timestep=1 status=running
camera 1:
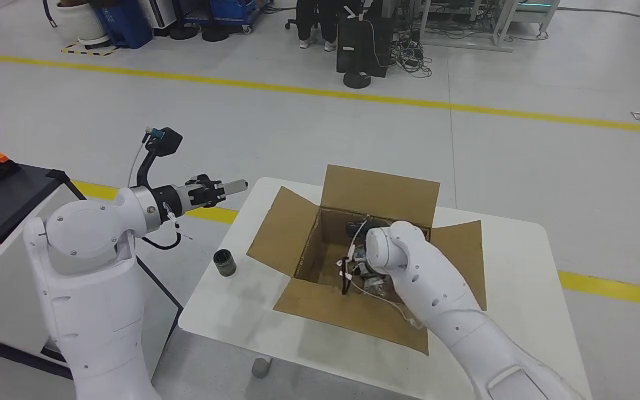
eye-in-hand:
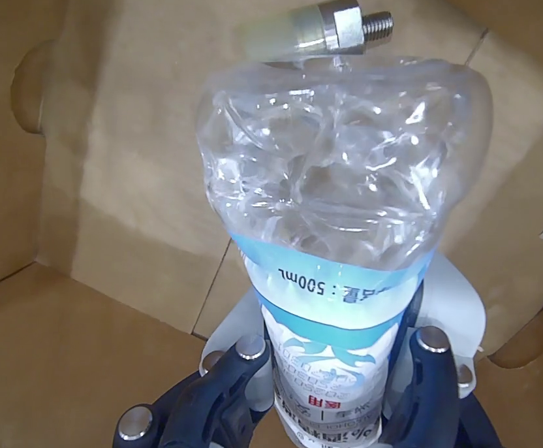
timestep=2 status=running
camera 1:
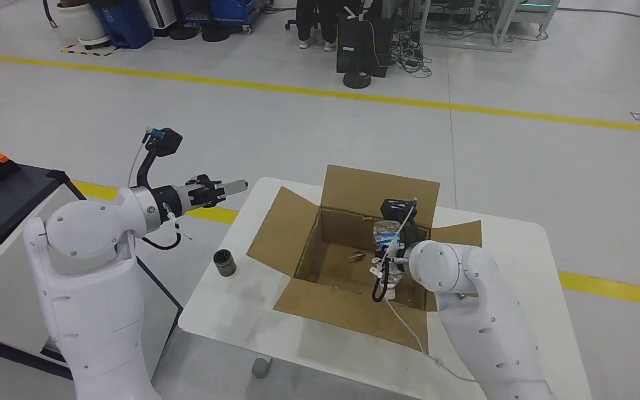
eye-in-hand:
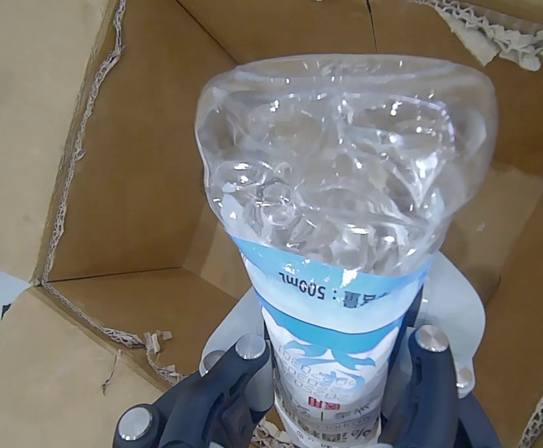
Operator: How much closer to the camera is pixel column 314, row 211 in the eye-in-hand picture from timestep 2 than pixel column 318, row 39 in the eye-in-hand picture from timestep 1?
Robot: 6.0 centimetres.
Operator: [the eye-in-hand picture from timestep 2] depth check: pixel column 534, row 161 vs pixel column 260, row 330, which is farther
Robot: Pixel column 534, row 161.
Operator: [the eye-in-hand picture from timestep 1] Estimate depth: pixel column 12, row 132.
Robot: 15.9 centimetres.
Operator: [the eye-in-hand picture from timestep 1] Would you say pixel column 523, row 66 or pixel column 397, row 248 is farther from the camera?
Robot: Pixel column 523, row 66.
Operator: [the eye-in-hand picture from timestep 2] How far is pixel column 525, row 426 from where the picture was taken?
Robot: 12.3 centimetres.
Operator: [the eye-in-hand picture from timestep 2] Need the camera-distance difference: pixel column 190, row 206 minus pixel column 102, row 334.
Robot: 13.7 centimetres.
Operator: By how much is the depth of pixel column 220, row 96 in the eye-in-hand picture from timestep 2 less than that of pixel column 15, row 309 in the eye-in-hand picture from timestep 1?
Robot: 10.8 centimetres.
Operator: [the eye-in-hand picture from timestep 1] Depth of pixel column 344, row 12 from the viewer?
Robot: 12.1 centimetres.
